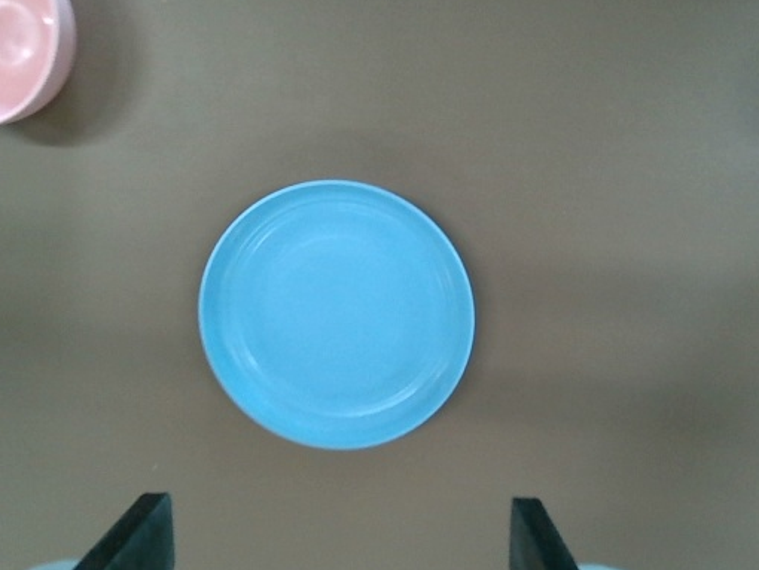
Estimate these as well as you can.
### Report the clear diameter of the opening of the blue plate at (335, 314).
~191mm

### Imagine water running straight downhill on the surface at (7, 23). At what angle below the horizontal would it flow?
~6 degrees

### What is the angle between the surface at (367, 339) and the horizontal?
~1 degree

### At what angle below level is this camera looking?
~78 degrees

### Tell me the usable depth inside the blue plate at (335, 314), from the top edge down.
~13mm

